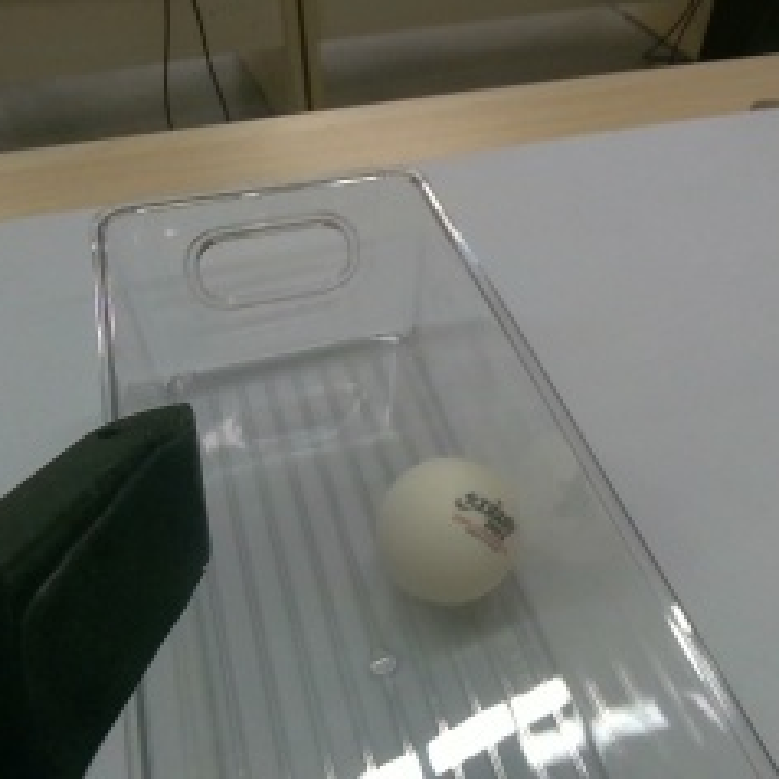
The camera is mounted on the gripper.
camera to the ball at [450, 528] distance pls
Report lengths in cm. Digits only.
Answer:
18.4
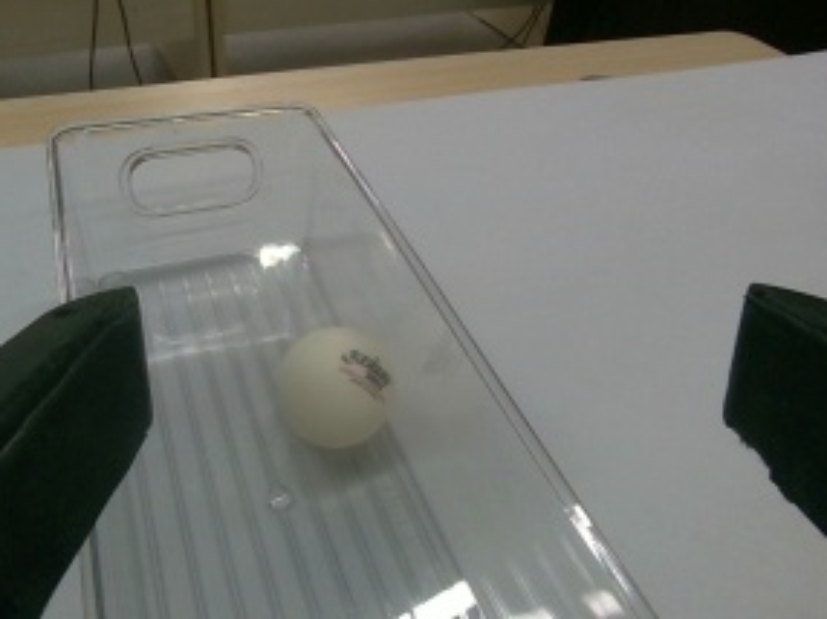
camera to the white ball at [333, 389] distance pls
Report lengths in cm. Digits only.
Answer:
19.9
